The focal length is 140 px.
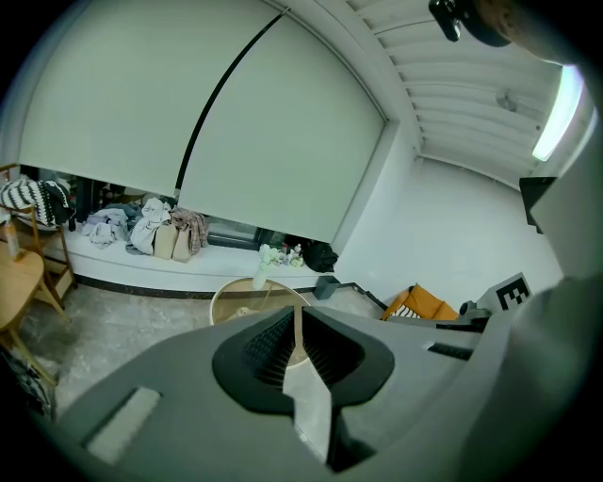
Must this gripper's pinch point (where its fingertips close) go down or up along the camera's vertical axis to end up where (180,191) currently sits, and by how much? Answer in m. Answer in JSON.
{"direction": "up", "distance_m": 0.376}

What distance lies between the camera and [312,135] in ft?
3.60

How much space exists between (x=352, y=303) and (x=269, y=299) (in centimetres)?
153.7

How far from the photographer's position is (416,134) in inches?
61.00

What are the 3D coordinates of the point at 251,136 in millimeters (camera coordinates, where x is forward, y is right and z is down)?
(878, -352, -735)

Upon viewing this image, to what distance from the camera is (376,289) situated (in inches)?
89.40

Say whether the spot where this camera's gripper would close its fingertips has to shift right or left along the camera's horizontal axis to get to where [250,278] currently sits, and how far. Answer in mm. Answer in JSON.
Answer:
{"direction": "left", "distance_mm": 340}

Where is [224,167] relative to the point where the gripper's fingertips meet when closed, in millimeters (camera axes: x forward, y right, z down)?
(776, -541, -560)

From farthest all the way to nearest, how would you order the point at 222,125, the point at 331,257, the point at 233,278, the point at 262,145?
the point at 331,257
the point at 233,278
the point at 262,145
the point at 222,125

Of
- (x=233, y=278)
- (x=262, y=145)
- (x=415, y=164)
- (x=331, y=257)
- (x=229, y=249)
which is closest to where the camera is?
(x=262, y=145)

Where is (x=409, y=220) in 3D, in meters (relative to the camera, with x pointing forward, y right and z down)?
(2.028, 1.821, -0.291)

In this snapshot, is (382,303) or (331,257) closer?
(331,257)

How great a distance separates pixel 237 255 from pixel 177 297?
62.7 centimetres

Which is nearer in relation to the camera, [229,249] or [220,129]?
[220,129]

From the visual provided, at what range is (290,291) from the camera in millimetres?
991

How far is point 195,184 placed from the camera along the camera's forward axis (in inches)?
32.65

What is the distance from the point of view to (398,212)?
2162 mm

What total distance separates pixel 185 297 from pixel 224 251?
517mm

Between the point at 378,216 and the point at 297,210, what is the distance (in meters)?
1.30

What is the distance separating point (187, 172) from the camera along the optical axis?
2.512 ft

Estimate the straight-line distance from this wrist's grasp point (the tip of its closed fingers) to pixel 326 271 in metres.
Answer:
1.65

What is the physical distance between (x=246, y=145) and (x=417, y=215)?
2.56 metres

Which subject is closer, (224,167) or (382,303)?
(224,167)

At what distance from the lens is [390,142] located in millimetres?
1443

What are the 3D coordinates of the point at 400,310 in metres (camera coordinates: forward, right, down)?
(1.519, 1.318, 0.942)

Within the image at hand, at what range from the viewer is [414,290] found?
1.69 metres

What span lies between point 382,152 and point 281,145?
1349 mm
